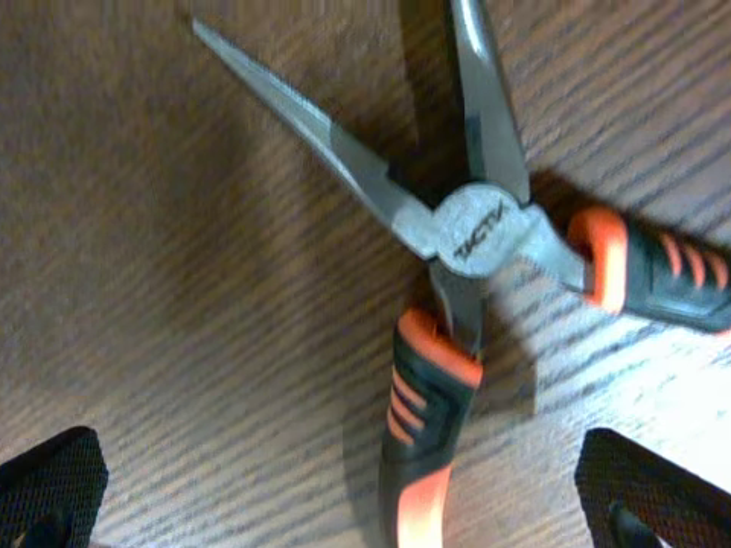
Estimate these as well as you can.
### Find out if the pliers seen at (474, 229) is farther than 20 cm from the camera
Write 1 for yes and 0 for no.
0

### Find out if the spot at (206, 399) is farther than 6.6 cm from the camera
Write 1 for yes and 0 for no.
1

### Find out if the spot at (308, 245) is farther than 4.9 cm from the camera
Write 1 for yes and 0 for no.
1

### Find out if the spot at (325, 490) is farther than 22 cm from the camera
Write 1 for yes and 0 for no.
0

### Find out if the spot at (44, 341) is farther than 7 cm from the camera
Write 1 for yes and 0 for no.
1

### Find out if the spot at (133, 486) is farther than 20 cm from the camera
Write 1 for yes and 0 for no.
0

